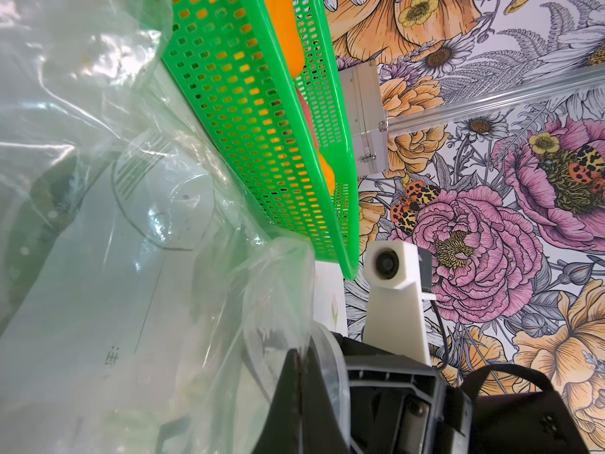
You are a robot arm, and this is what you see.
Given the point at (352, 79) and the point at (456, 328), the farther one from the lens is the point at (456, 328).
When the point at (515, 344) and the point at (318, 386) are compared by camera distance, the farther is the point at (515, 344).
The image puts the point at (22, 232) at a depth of 3.6 inches.
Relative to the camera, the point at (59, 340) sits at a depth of 4.2 inches.
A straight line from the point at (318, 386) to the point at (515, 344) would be 31.1 inches long.
